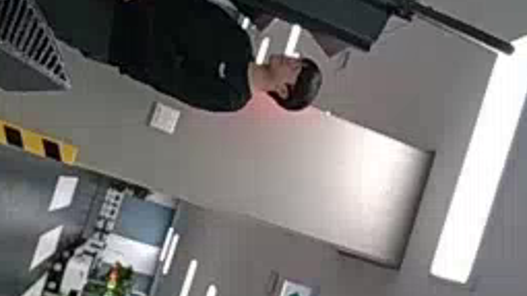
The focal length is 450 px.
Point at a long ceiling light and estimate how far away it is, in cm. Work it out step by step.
Position in the image: (488, 160)
Edges: (447, 278), (524, 35)
Size in pixels = sqrt((524 - 447)**2 + (278 - 35)**2) = 255 px
Real size ~ 122.7 cm
Depth = focal length * real size / size in pixels = 450 * 122.7 / 255 = 216.5 cm
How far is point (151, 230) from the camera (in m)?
12.088
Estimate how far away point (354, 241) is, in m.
2.496
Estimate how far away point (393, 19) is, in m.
3.727
